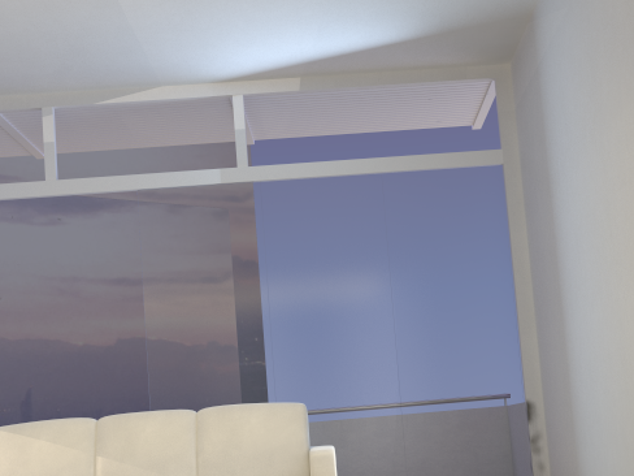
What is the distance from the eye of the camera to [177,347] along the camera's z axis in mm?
9306

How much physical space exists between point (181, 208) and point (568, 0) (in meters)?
3.72

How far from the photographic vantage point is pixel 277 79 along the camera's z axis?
9635 millimetres

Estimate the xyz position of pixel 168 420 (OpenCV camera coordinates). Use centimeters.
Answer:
(-86, 106, 672)

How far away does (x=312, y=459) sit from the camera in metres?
6.02

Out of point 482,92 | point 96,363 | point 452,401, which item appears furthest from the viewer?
point 96,363

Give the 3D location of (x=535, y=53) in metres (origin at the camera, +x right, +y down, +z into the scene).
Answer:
(1.61, -1.35, 8.45)

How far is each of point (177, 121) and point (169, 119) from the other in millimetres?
99

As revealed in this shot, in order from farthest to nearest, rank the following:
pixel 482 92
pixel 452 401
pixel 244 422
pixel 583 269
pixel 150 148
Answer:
pixel 150 148
pixel 482 92
pixel 452 401
pixel 583 269
pixel 244 422

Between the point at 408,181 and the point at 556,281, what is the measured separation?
1.78 meters

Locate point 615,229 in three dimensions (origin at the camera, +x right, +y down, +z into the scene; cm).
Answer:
(169, -5, 643)

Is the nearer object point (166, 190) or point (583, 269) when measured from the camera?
point (583, 269)

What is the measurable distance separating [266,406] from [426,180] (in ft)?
11.0

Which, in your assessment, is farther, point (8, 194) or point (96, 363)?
point (96, 363)

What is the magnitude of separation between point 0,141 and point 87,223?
4.70m

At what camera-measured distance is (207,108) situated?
10.0 meters

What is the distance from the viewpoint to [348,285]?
936cm

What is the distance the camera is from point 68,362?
14.7 meters

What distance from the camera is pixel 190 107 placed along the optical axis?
392 inches

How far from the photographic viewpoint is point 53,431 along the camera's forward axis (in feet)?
22.1

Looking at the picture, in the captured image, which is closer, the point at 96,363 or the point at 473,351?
the point at 473,351

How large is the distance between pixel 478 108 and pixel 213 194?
2693mm

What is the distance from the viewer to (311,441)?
30.0 ft
